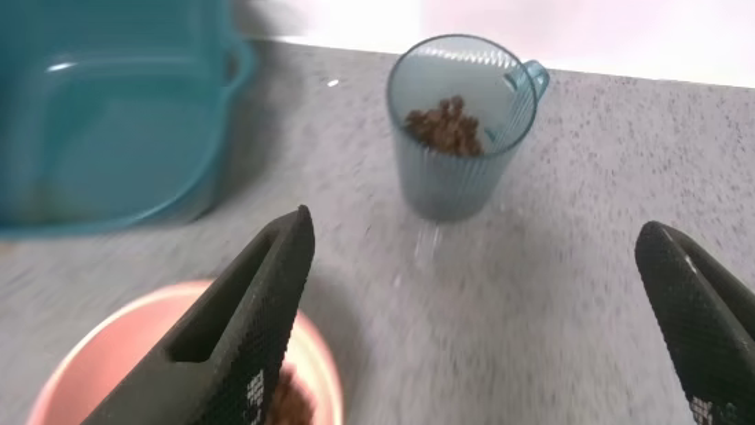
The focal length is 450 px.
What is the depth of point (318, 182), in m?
0.340
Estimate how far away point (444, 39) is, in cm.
25.7
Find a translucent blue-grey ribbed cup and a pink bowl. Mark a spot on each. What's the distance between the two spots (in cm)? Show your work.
Translucent blue-grey ribbed cup: pixel (457, 65), depth ~ 27.6 cm
Pink bowl: pixel (117, 343), depth ~ 23.6 cm
Gap across the image ~ 24.6 cm
Depth gap = 27.6 - 23.6 = 4.0 cm
Distance = sqrt(gap across the image**2 + depth gap**2) = sqrt(24.6**2 + 4.0**2) = 24.9 cm
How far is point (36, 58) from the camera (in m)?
0.329
